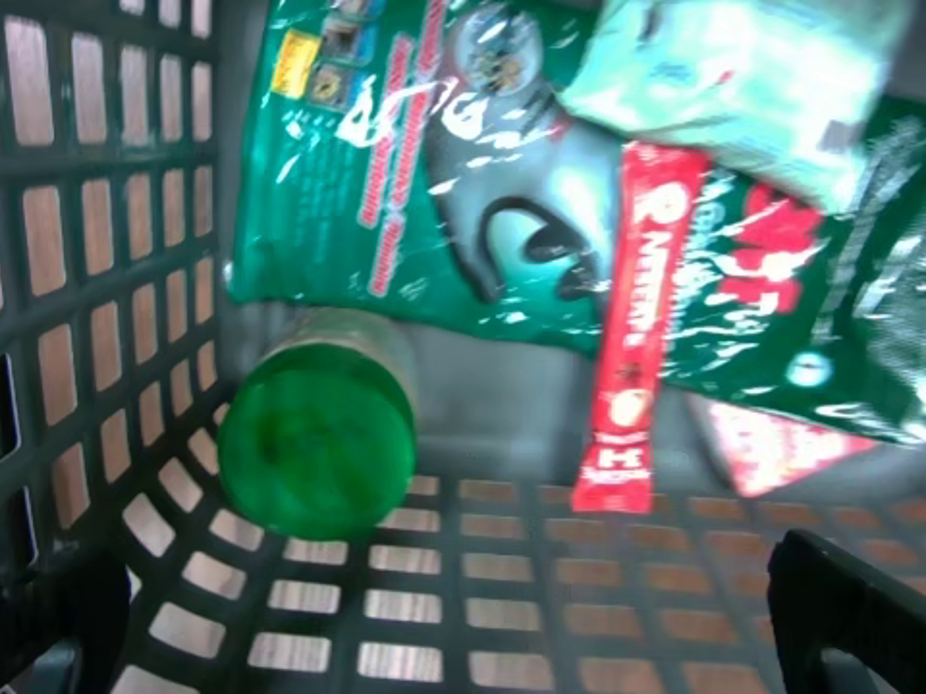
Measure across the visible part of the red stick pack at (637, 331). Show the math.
Actual size ≈ 15.1 cm
Edge pixels: (609, 509), (667, 147)
Size in pixels = √((667 - 609)² + (509 - 147)²) = 367 px
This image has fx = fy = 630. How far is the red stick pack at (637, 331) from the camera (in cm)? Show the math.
Distance = focal length · actual size / size in pixels = 630 · 15.1 / 367 = 25.9 cm
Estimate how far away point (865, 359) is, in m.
0.27
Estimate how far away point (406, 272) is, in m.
0.25
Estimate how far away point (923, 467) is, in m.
0.29
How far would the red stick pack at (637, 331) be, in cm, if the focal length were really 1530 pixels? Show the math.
Distance = focal length · actual size / size in pixels = 1530 · 15.1 / 367 = 63.0 cm
